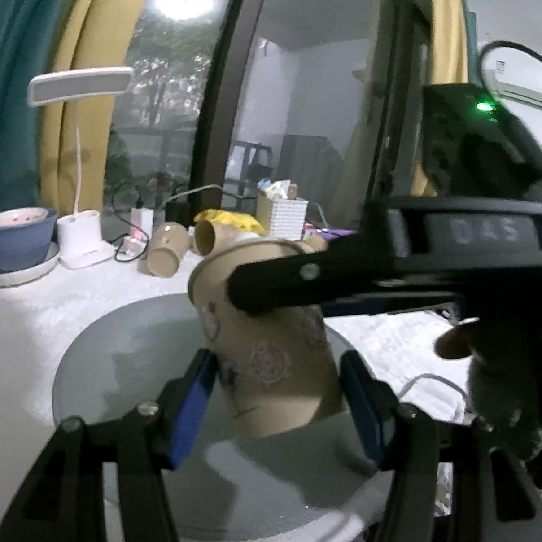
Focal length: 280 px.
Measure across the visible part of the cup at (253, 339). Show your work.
True size ≈ 4.9 cm
Edge pixels: (212, 352), (323, 319)
Size in the image = √((323 − 212)² + (352 − 319)²) = 116 px
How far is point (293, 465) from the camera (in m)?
0.162
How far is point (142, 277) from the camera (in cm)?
39.6
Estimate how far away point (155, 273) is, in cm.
40.5
